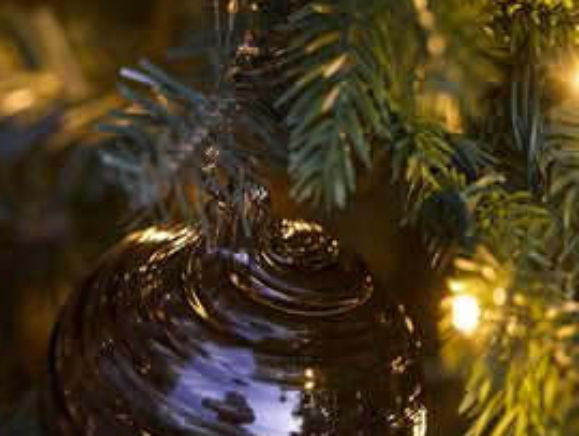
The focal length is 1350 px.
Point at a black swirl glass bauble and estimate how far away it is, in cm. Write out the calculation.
Pixel: (232, 407)
Endpoints: (43, 402), (421, 407)
Size in pixels = √((421 − 43)² + (407 − 402)²) = 378 px
Physical size ≈ 7.9 cm
Depth = focal length × physical size / size in pixels = 1350 × 7.9 / 378 = 28.2 cm
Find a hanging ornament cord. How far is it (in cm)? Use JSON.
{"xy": [228, 65], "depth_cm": 29.6}
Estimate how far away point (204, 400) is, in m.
0.278
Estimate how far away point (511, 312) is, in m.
0.267
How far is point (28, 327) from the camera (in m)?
0.410
